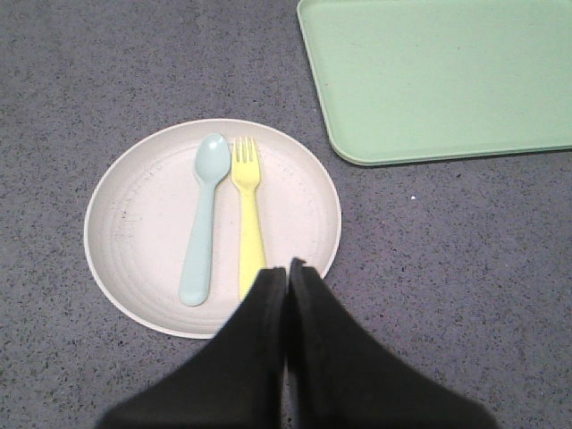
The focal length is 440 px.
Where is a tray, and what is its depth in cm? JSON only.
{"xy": [422, 79], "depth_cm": 47.9}
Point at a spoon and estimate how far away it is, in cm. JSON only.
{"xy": [213, 154], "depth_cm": 39.8}
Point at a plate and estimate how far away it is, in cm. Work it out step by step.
Location: (141, 207)
Endpoints: (96, 282), (318, 161)
Span in the image = √((318 - 96)² + (282 - 161)²) = 253 px
Physical span ≈ 19.8 cm
Distance from the camera = focal length × physical span / span in the image = 440 × 19.8 / 253 = 34.4 cm
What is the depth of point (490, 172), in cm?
41.6
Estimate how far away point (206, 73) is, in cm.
47.3
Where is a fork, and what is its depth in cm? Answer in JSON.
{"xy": [245, 174], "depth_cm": 39.3}
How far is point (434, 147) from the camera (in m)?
0.426
